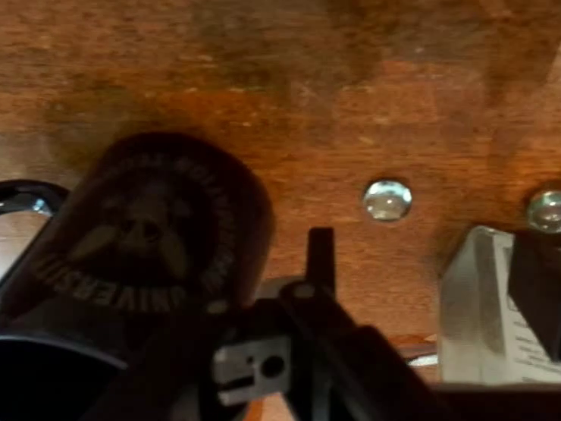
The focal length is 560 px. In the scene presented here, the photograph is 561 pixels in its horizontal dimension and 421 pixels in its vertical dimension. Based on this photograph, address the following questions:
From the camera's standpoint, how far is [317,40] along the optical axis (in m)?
0.180

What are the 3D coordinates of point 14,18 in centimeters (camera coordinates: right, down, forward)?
(-9.2, -6.6, 19.8)

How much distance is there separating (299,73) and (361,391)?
0.420 feet

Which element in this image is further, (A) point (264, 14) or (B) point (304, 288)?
(A) point (264, 14)

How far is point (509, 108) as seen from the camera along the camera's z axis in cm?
18.1

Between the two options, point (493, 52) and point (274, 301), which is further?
point (493, 52)

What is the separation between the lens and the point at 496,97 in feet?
0.589

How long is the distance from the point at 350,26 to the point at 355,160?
52 mm

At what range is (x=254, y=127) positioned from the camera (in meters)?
0.207

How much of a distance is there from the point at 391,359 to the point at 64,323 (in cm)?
9.4

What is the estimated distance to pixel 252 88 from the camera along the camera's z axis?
197 millimetres

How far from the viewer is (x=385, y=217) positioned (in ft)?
0.713

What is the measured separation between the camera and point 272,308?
124mm

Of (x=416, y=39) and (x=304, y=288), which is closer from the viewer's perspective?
(x=304, y=288)

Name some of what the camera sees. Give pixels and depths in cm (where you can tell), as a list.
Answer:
- clear shaker (469, 306)
- mug (156, 246): 17.4 cm

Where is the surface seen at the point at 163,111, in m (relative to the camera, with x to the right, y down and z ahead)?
(-0.043, -0.037, 0.211)

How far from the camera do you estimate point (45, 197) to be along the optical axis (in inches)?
8.99

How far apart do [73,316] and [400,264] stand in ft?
0.451
